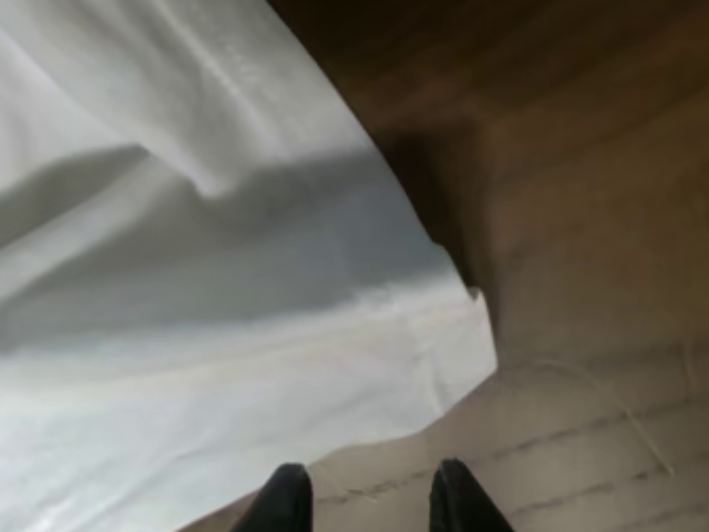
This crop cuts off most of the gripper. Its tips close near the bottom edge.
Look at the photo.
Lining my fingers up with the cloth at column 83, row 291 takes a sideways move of 6.4 cm to the left.
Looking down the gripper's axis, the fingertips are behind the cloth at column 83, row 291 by 6.4 cm.
